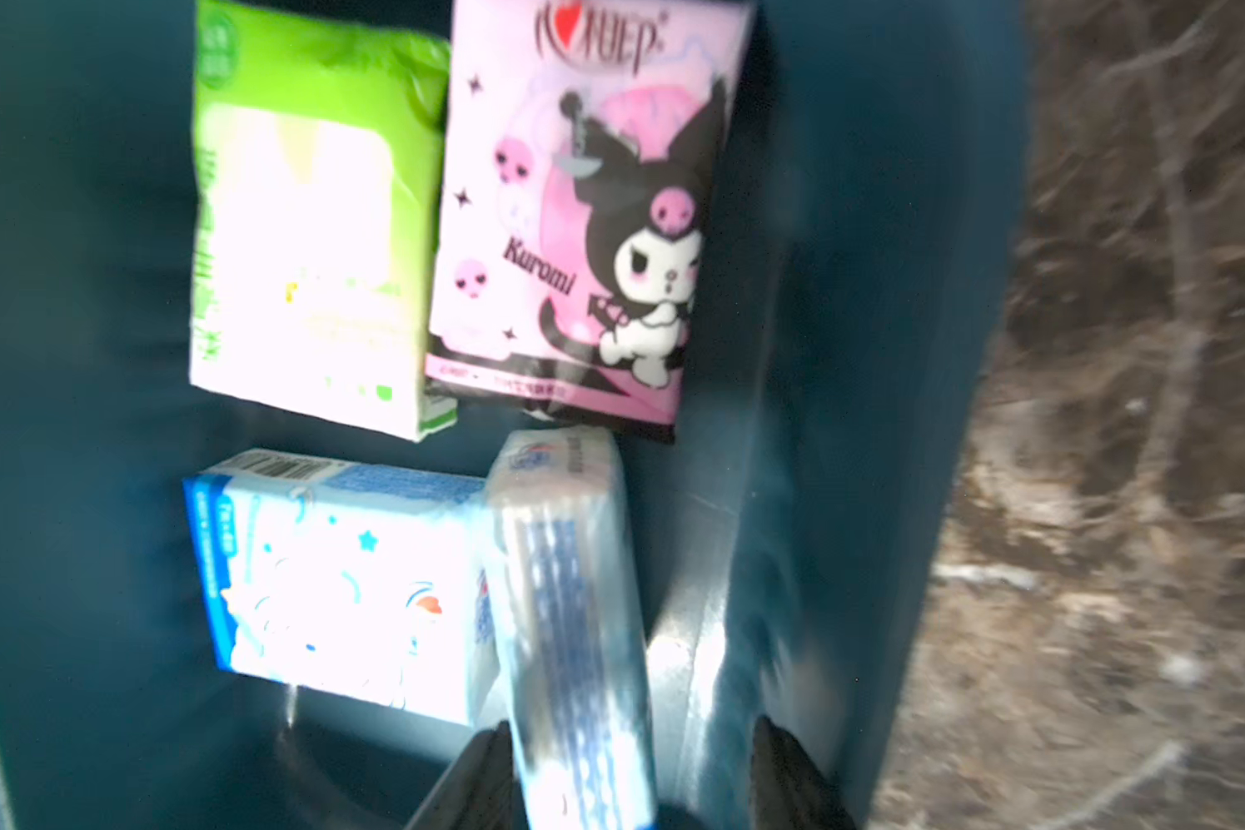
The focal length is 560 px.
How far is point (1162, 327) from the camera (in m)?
0.120
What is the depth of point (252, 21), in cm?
10.1
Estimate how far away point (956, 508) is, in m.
0.135
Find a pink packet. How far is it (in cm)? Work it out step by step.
Pixel: (595, 72)
Edge pixels: (444, 178), (708, 222)
Apparent size = sqrt((708 - 444)**2 + (222 - 178)**2) = 268 px
True size ~ 4.8 cm
Depth = focal length * true size / apparent size = 560 * 4.8 / 268 = 10.0 cm
